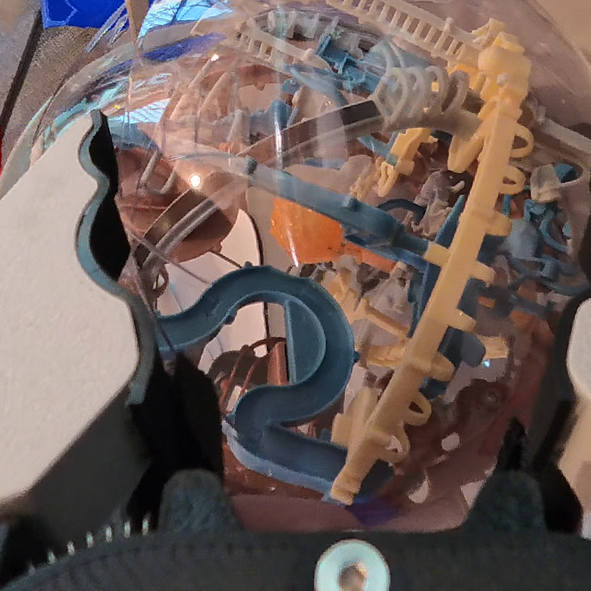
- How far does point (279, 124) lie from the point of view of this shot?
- Depth: 137 mm.
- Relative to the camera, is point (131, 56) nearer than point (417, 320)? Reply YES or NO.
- NO
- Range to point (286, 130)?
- Looks like 136 mm.
